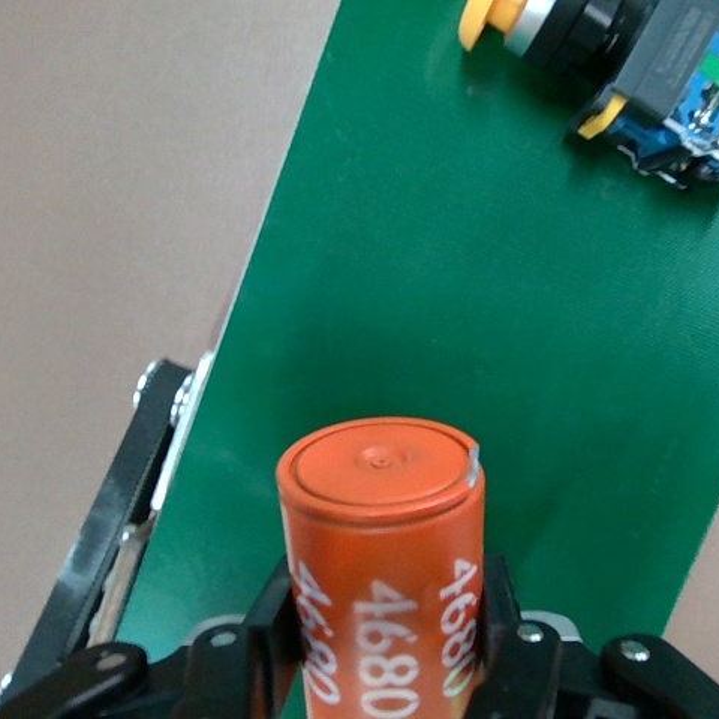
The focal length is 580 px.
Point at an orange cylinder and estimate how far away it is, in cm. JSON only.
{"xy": [381, 495], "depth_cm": 11.4}
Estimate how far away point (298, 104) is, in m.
0.220
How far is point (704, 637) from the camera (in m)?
0.247
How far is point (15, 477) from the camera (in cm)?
22.9
